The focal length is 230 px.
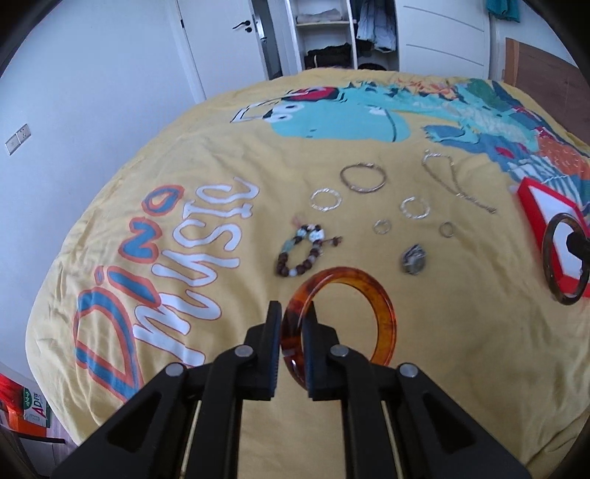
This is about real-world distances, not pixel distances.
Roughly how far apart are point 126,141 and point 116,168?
0.22 metres

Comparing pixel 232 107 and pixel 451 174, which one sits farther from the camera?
pixel 232 107

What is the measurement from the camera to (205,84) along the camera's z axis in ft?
5.37

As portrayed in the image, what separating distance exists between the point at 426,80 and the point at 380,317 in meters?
1.17

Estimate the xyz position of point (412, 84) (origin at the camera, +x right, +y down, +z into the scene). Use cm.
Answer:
(50.8, -69.6, 67.2)

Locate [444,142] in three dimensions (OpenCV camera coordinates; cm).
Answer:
(31.8, -22.2, 35.6)

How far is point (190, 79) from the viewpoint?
1595 mm

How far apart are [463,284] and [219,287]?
26.3cm

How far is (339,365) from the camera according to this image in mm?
71

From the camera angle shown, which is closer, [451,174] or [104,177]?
[451,174]

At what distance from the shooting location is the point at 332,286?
0.22 metres

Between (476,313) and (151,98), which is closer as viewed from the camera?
(476,313)

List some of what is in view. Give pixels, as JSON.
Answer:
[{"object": "amber bangle", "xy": [372, 295]}]

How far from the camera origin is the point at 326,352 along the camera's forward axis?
7.9 centimetres

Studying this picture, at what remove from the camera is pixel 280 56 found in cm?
134.1

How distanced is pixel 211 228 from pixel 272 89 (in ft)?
2.61

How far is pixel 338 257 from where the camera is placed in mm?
240

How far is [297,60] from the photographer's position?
1.06 metres
